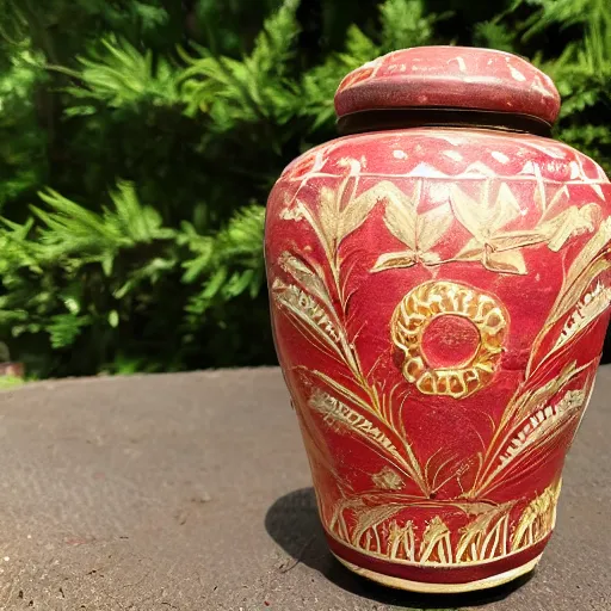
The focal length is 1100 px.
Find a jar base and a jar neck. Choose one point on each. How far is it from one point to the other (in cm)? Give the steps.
Jar base: pixel (443, 586), depth ~ 57.0 cm
Jar neck: pixel (440, 119), depth ~ 55.4 cm
Difference in the image plane ~ 23.9 cm
Depth difference = 57.0 - 55.4 = 1.6 cm
Total distance = sqrt(difference in the image plane**2 + depth difference**2) = sqrt(23.9**2 + 1.6**2) = 24.0 cm
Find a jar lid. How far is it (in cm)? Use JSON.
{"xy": [450, 82], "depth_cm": 54.4}
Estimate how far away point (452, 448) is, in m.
0.549
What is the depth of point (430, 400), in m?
0.539
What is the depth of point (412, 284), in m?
0.528
